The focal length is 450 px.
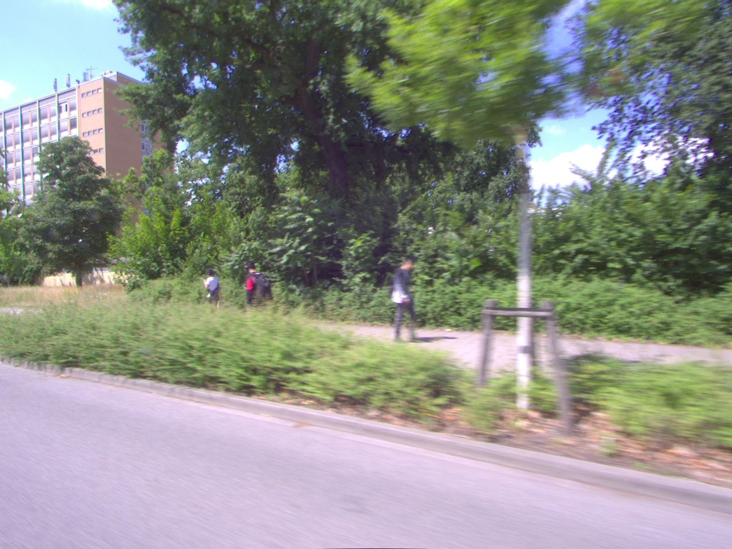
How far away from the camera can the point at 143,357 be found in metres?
6.67

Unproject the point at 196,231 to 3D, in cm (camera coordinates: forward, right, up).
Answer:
(2474, -926, 227)

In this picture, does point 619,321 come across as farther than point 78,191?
No

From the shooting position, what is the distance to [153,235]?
23.0m

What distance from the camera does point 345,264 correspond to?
1323cm

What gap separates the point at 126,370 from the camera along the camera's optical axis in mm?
6792

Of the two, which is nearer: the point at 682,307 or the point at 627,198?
the point at 682,307

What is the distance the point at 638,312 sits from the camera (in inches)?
344

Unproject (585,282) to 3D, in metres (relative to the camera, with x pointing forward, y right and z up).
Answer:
(10.29, 5.06, -0.16)

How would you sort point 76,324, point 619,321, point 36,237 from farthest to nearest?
1. point 36,237
2. point 619,321
3. point 76,324

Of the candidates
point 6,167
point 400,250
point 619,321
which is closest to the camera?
point 619,321

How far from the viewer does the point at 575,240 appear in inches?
406

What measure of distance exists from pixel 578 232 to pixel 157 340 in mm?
9180

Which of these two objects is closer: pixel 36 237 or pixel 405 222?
pixel 405 222

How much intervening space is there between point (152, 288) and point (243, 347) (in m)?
14.5

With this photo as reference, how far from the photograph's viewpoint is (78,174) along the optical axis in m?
32.3

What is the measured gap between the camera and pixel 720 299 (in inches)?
342

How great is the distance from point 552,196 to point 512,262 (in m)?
1.89

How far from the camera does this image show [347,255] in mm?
14048

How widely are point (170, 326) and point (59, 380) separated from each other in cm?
199

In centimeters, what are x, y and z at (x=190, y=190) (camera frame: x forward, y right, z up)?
(3152, -1221, 563)

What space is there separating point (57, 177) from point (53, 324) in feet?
97.2

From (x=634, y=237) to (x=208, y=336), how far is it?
8539 millimetres
